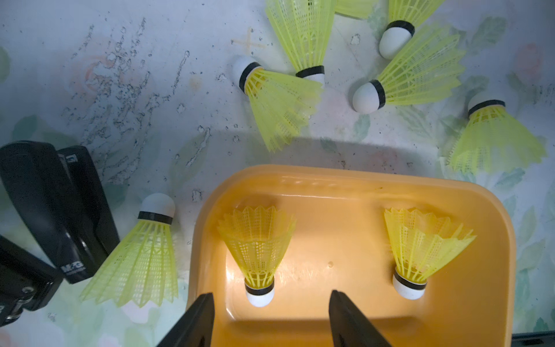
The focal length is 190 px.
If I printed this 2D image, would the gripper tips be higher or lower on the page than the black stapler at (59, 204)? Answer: Lower.
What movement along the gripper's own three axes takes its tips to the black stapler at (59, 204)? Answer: Left by 154 millimetres, then up by 13 millimetres, then forward by 57 millimetres.
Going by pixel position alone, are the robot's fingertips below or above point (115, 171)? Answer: Below.
